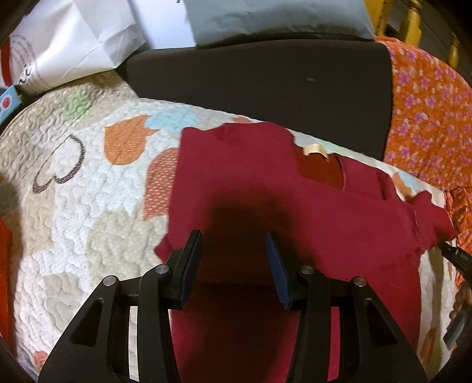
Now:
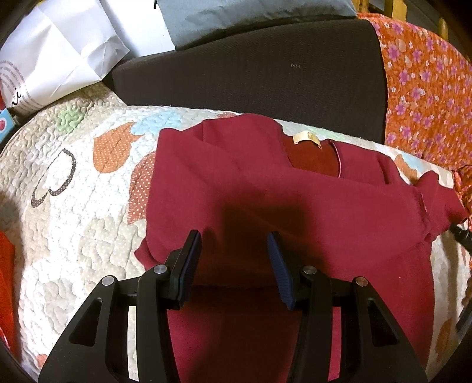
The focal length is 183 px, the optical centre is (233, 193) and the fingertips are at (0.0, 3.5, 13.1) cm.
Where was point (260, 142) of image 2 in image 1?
[277, 151]
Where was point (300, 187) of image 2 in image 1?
[308, 196]
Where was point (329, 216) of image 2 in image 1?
[331, 225]
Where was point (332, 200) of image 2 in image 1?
[335, 210]
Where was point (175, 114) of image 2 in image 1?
[191, 112]
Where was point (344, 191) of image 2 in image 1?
[346, 203]
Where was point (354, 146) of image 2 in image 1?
[357, 162]
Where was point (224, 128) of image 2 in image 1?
[244, 133]
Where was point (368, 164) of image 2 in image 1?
[369, 179]
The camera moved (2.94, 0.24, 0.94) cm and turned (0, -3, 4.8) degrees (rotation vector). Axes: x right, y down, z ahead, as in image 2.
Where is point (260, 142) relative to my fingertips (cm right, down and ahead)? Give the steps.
Same point in image 1: (277, 151)
Lens distortion: small
Corrected for the turn = (277, 151) rotated by (0, 3, -4.8) degrees = (284, 146)
Shift in x = 284 − 260 = 24 px
Pixels from centre = 284 − 233 = 51 px
Depth = (focal length × move right − pixels from centre × move ahead) ÷ shift = (183 × 2.94 − 51 × 0.94) ÷ 24 = (538.02 − 47.94) ÷ 24 = 490.08 ÷ 24 = 20.4 cm
Right of the camera ≈ 3.2 cm
Down from the camera ≈ -5.9 cm
Offset = (right, down, depth) − fingertips = (3.2, -5.9, 20.4) − (0.0, 3.5, 13.1) = (3.2, -9.4, 7.3) cm
Would the fingertips close on that exact spot? no
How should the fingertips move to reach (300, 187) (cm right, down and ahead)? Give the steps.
Same point in image 1: (308, 196)
Lens distortion: too large to triangulate
Estimated depth ≈ 16.4 cm
Right of the camera ≈ 6.3 cm
Down from the camera ≈ -0.6 cm
Offset = (right, down, depth) − fingertips = (6.3, -0.6, 16.4) − (0.0, 3.5, 13.1) = (6.3, -4.1, 3.3) cm
Would the fingertips close on that exact spot? no
